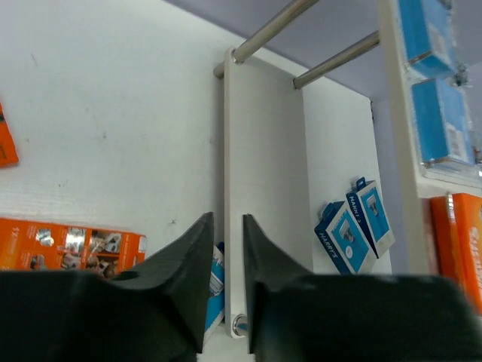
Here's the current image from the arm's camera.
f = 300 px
Along the approach axis only, how far from the fingertips to the smaller orange box at pixel (x=32, y=245)?
3.1in
What is the distance that the fingertips are from the blue box at pixel (x=439, y=103)?
9.6in
Which way should the end effector shift to line up with the smaller orange box at pixel (x=32, y=245), left or right?
left
